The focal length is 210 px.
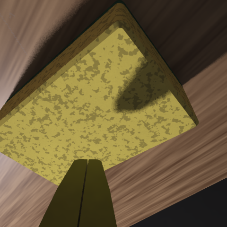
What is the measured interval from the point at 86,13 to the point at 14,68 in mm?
59

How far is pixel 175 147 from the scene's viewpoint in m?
0.178

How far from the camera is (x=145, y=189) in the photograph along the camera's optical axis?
0.220 meters

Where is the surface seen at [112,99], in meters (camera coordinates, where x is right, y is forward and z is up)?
(-0.001, 0.097, 0.007)

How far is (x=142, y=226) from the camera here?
1.512ft

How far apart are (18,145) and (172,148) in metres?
0.121

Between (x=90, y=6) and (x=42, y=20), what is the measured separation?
28mm

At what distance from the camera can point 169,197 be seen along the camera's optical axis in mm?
230

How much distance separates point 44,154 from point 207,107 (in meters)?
0.116

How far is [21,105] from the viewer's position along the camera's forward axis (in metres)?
0.102

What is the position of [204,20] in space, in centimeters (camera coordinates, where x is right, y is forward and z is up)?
(4.9, 11.3, 5.0)

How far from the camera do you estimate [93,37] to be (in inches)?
3.35

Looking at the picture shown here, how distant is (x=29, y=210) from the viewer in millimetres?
254

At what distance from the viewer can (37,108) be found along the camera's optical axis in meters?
0.101

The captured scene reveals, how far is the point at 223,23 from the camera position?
4.47 inches

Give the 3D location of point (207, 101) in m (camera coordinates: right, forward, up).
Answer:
(0.066, 0.146, 0.009)

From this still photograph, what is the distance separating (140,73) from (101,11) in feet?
0.153
